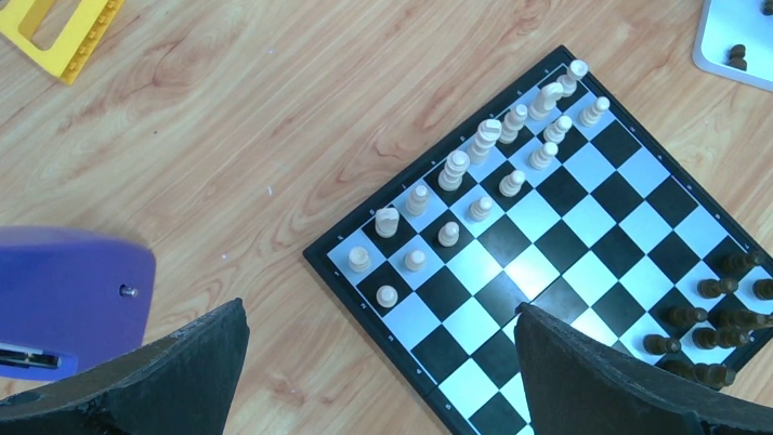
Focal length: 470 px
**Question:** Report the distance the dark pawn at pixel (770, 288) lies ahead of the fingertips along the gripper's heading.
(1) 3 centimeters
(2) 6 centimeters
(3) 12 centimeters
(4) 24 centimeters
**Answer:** 3

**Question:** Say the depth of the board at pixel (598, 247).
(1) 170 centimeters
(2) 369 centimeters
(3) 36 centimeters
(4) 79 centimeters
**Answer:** 3

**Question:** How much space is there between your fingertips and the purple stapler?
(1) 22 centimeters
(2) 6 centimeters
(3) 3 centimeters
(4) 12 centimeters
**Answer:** 1

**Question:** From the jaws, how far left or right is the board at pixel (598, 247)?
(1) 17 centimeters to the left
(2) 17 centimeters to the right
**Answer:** 2

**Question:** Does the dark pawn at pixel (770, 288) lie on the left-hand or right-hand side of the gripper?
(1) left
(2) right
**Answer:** 2

